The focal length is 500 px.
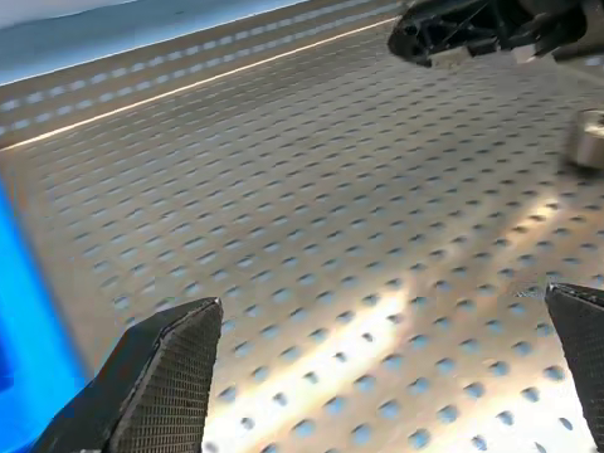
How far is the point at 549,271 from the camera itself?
0.888 ft

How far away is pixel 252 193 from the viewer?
1.136ft

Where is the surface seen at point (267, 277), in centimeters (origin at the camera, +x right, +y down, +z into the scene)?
(-1.9, 3.0, 28.5)

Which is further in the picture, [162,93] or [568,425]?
[162,93]

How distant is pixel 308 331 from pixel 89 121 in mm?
292

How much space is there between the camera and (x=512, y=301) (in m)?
0.26

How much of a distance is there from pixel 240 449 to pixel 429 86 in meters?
0.36

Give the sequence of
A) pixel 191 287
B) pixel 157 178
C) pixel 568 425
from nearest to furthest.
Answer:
1. pixel 568 425
2. pixel 191 287
3. pixel 157 178

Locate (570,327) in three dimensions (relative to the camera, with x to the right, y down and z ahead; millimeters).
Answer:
(55, 21, 96)

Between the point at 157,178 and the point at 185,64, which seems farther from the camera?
the point at 185,64

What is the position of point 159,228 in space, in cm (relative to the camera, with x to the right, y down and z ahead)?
(-9.2, 0.2, 32.6)

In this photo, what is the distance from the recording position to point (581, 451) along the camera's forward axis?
0.20 m

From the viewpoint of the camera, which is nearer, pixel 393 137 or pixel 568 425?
pixel 568 425

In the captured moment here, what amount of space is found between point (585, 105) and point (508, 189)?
0.14 metres

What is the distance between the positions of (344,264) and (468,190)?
4.40 inches

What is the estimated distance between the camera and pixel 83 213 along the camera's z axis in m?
0.34

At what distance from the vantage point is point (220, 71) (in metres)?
0.49

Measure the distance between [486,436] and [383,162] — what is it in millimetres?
211

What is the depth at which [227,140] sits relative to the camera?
39.9cm

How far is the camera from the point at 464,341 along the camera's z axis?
0.795 feet

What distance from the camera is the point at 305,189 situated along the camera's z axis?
0.35 metres

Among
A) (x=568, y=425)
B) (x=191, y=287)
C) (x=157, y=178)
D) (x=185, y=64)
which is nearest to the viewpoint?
(x=568, y=425)

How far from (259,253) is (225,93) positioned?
212mm
